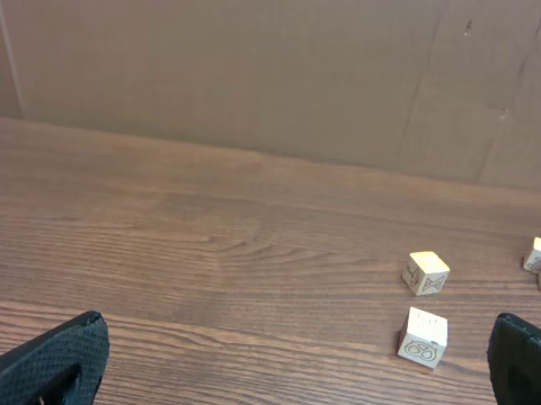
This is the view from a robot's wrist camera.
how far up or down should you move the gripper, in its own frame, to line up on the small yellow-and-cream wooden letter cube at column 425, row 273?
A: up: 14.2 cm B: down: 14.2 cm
B
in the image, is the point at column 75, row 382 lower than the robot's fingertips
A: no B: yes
B
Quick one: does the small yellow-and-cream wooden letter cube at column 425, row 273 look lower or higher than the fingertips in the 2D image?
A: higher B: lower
A
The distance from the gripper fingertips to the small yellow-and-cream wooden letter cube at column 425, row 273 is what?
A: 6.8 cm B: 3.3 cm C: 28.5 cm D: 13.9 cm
C
